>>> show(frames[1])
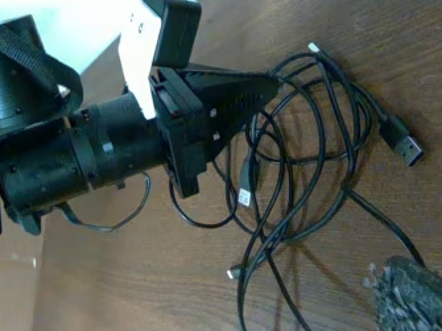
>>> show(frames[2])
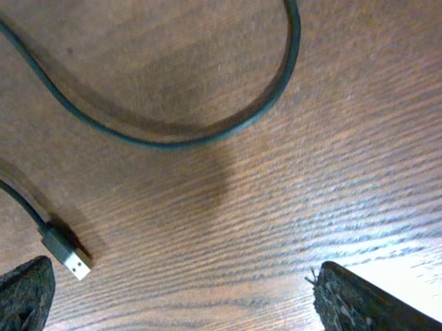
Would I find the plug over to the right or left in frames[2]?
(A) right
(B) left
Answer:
B
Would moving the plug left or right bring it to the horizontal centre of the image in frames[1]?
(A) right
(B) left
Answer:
B
